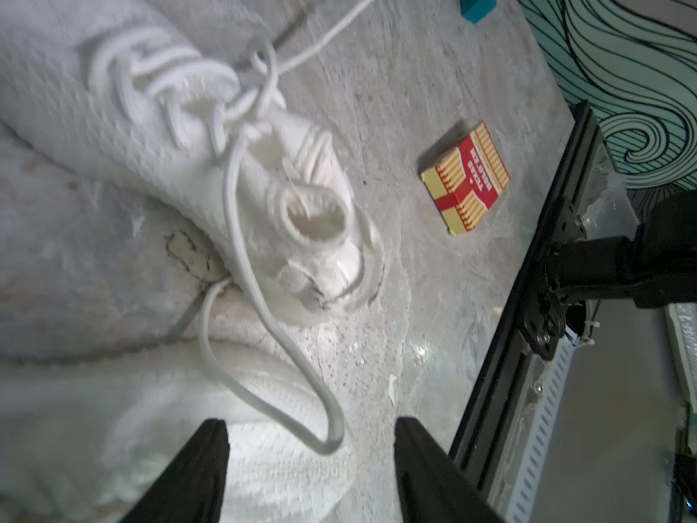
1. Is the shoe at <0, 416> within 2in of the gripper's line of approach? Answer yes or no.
no
